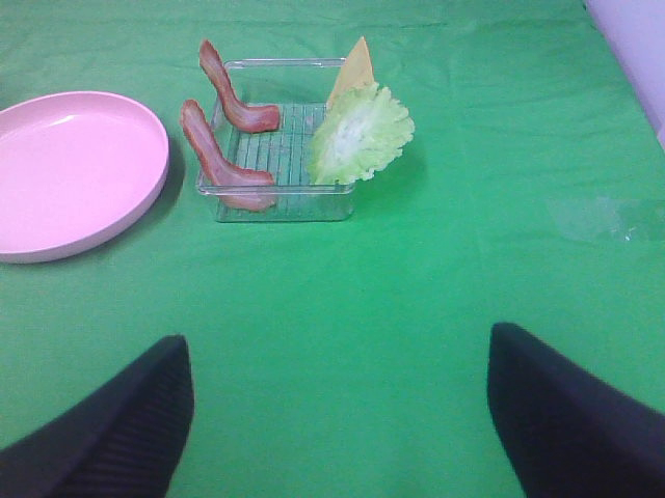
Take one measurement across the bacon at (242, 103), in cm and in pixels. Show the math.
Physical span ≈ 9.6 cm
Endpoints: (199, 62), (270, 130)
Span in the image = √((270 - 199)² + (130 - 62)²) = 98 px
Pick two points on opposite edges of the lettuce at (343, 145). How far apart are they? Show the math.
Physical span ≈ 10.2 cm
Endpoints: (309, 174), (399, 101)
Span in the image = √((399 - 309)² + (174 - 101)²) = 116 px
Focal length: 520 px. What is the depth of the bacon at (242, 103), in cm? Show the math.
Depth = focal length · physical span / span in the image = 520 · 9.6 / 98 = 50.9 cm
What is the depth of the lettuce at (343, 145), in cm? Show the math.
Depth = focal length · physical span / span in the image = 520 · 10.2 / 116 = 45.7 cm
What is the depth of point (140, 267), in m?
0.43
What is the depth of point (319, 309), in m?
0.40
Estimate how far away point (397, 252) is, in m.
0.43
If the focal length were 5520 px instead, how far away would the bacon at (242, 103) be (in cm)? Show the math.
Depth = focal length · physical span / span in the image = 5520 · 9.6 / 98 = 540.7 cm
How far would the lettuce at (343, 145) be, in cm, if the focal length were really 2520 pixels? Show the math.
Depth = focal length · physical span / span in the image = 2520 · 10.2 / 116 = 221.6 cm
